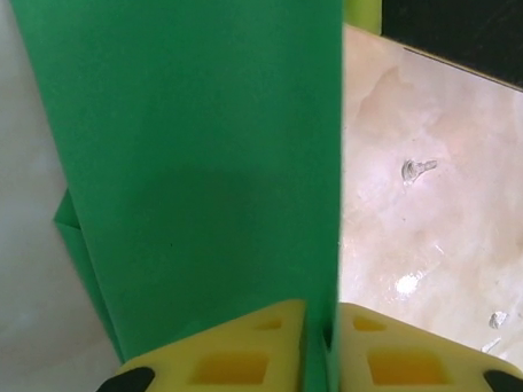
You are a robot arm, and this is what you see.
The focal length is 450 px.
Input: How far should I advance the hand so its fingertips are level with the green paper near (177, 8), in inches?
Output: ~1.1 inches
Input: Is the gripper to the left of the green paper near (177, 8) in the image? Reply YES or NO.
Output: NO
